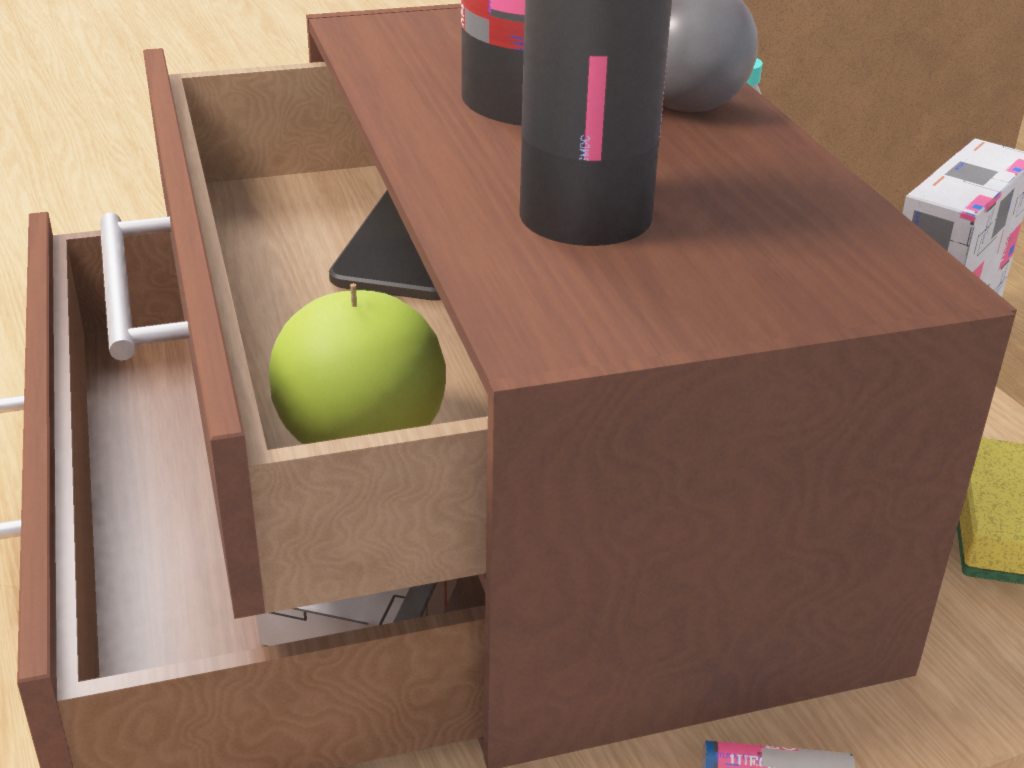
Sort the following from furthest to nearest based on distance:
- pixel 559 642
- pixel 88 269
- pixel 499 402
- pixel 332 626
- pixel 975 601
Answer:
pixel 88 269 > pixel 975 601 > pixel 332 626 > pixel 559 642 > pixel 499 402

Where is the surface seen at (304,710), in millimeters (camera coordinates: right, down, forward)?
(-87, 137, 550)

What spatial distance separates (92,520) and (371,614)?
7.55 inches

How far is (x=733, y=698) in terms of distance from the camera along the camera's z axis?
607mm

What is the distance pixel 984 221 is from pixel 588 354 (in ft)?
0.89

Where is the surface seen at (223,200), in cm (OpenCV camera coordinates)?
(-17.9, -11.4, 80.9)

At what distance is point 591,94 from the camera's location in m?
0.53

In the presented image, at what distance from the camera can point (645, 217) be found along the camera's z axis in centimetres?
57.3

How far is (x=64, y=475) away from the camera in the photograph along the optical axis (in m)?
0.62

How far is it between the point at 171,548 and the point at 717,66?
375mm

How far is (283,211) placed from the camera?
0.80 meters

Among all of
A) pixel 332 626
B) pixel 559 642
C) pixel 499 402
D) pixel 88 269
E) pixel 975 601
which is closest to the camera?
pixel 499 402

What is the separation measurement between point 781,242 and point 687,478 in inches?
4.79

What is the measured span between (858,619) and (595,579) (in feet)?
0.47

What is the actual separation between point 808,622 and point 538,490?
0.17m

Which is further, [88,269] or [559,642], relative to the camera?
[88,269]

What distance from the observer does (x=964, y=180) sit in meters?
0.67

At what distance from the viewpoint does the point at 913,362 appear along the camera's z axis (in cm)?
52.2

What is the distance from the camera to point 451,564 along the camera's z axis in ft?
1.73

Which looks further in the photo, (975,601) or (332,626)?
(975,601)

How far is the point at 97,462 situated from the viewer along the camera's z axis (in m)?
0.75

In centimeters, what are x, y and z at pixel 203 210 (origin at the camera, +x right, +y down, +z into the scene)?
(-15.2, -8.5, 64.3)

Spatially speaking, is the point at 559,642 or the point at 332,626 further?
the point at 332,626
